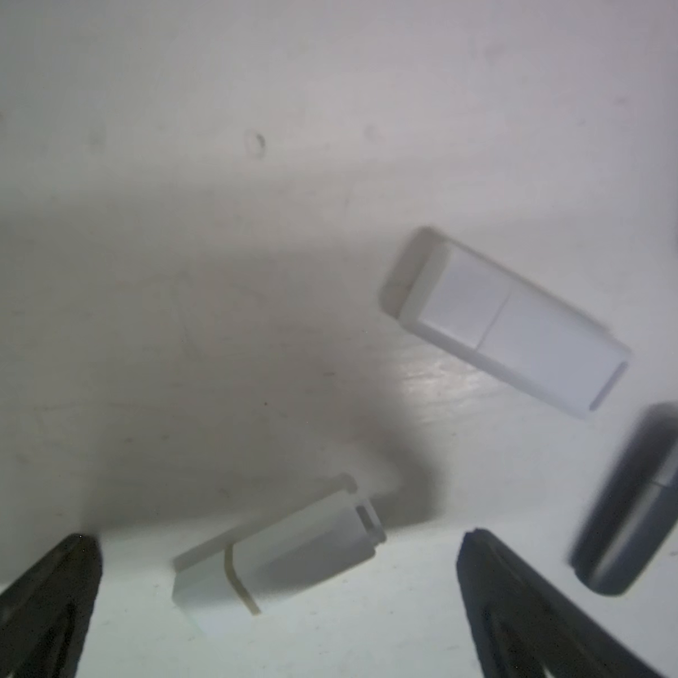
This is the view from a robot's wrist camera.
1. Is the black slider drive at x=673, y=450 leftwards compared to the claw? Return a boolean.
False
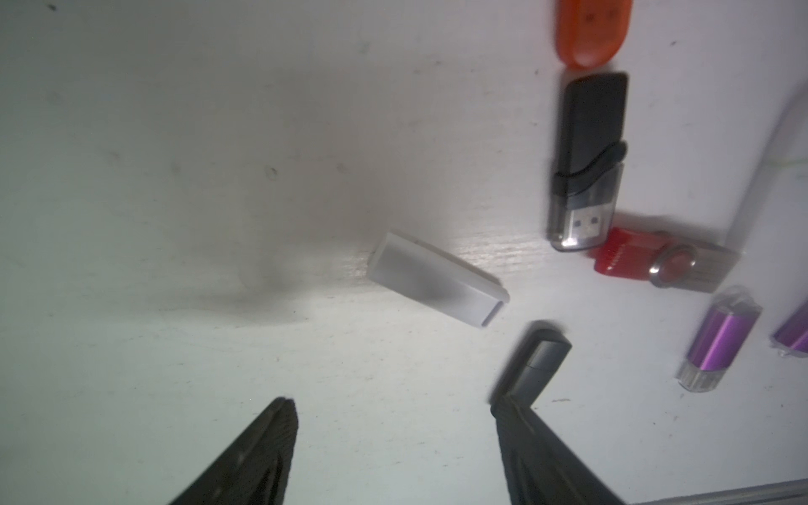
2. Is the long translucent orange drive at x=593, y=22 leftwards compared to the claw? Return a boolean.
False
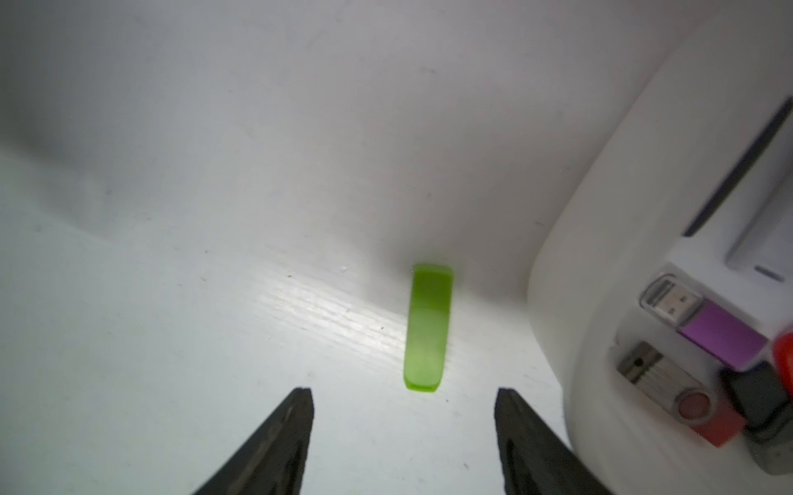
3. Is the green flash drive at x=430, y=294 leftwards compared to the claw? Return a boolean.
False
